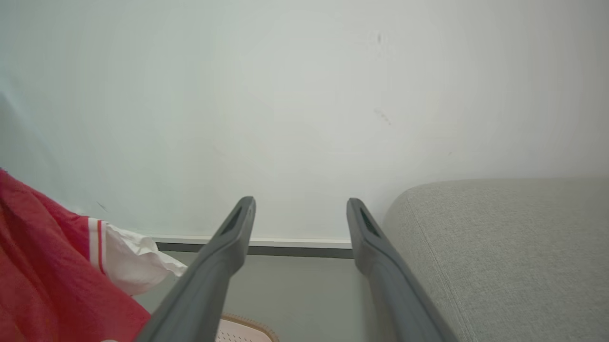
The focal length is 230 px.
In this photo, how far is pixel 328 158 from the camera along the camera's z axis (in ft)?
1.923

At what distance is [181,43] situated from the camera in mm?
505

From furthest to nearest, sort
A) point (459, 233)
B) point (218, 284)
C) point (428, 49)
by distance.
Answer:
point (428, 49) → point (459, 233) → point (218, 284)

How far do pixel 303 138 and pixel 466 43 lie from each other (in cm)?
38.0

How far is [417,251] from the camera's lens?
33.0cm

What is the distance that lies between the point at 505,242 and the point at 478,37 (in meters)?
0.400

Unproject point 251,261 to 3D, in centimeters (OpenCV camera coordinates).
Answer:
(-17.0, 23.9, 75.9)

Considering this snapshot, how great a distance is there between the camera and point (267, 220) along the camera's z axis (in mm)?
708

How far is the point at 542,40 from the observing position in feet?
1.336

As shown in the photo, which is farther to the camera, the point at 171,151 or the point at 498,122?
the point at 171,151

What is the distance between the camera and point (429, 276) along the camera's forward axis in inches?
11.30

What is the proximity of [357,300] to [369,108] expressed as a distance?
1.597ft

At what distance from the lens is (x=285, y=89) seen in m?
0.522

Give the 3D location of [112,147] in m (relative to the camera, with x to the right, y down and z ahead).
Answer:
(-0.556, -0.124, 0.659)

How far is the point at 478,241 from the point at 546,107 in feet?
1.381

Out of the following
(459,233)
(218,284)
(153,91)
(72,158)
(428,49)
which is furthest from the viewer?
(72,158)

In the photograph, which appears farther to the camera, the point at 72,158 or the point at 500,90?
the point at 72,158

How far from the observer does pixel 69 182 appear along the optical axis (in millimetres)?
749

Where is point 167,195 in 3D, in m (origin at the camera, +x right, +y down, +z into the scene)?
(-0.422, 0.019, 0.715)

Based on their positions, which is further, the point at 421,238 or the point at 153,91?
the point at 153,91

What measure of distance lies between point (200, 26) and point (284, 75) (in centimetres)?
20.7

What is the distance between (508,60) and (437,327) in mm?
608

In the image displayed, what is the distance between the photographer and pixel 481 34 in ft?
1.383
